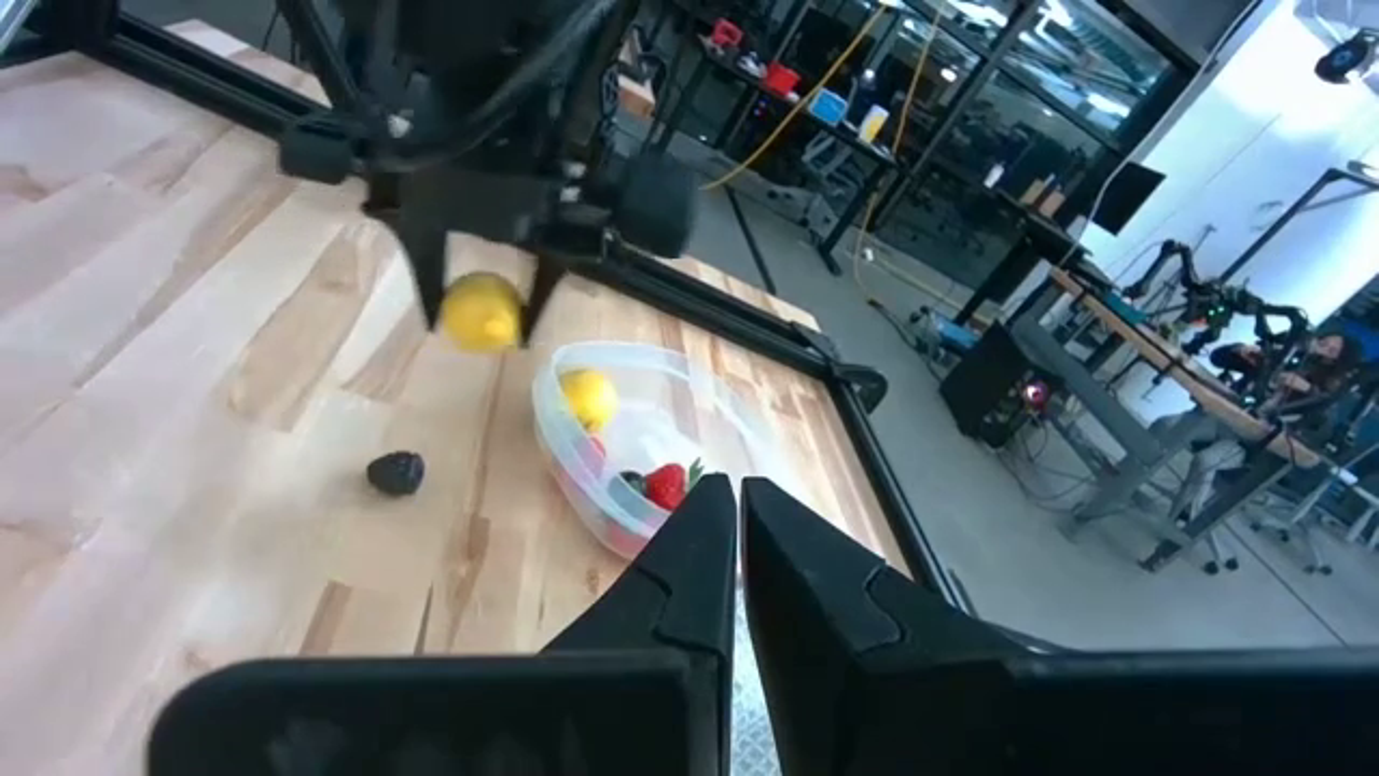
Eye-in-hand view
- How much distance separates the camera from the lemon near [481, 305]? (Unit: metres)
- 0.346 metres.
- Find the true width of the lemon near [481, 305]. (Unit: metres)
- 0.039 metres.
